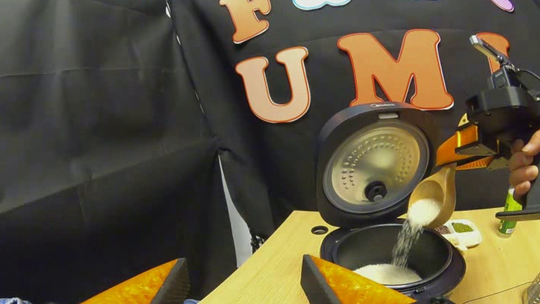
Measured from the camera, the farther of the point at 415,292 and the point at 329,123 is the point at 329,123.
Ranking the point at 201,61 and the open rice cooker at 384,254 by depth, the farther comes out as the point at 201,61.
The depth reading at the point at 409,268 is 15 inches.
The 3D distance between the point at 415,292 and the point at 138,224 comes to 30 inches.
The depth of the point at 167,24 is 39 inches.
